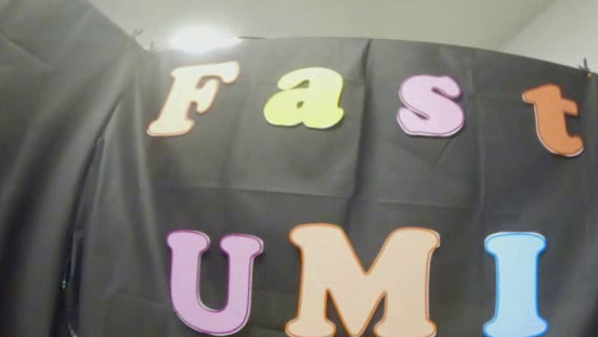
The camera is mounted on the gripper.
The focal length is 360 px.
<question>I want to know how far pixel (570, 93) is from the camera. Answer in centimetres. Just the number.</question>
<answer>106.5</answer>
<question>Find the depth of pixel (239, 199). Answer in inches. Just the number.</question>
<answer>39.0</answer>
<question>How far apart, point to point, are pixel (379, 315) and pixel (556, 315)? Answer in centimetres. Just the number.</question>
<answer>49.1</answer>
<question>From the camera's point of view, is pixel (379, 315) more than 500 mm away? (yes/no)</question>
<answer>Yes</answer>
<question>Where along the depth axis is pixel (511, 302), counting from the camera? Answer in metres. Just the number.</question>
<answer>0.710</answer>
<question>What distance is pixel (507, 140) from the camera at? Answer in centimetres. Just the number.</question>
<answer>98.6</answer>
